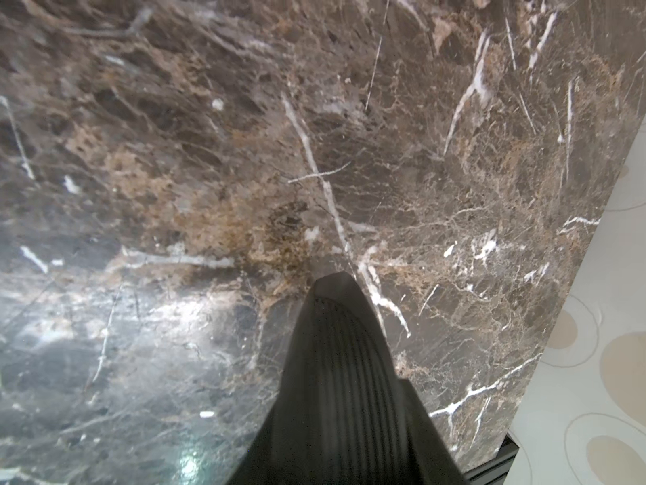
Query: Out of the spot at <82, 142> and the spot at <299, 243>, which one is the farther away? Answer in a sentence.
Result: The more distant is the spot at <299, 243>.
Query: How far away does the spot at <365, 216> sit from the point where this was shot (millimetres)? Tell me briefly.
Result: Depth: 156 mm.
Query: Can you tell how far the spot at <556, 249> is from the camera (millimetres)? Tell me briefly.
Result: 269 mm from the camera.
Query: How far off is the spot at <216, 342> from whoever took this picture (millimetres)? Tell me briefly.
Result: Close to 140 mm.
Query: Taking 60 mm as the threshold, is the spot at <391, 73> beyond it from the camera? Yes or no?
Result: Yes.
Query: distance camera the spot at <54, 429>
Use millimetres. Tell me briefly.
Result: Estimated at 122 mm.
